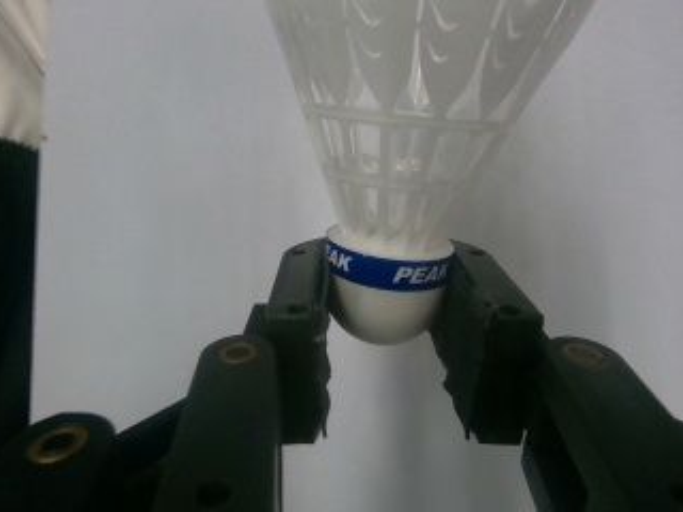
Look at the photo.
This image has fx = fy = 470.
Need depth of the point at x=376, y=357 from the camera. Tell me briefly.
18.9 cm, roughly.

I want to know how far the point at x=28, y=372 is from the camera. Tell me briefly.
20.0 cm.

Please estimate how far the point at x=419, y=350 lies from the point at x=660, y=107. Tell me briefly.
Best guess: 14.9 cm.

Estimate the camera's range to the point at x=419, y=350. Tell me briefly.
About 19.0 cm.

Estimate how far from the lens the point at x=107, y=33 is. Tell me briefly.
Its depth is about 19.9 cm.

Range to the point at x=52, y=39? Tell me briefly.
Roughly 19.9 cm.

In this picture, how far from the camera is the point at x=205, y=114? Tell me briefly.
Somewhere near 19.7 cm.

Find the distance between the point at x=660, y=107 and the camera. Tell me briefly.
20.1 cm, roughly.

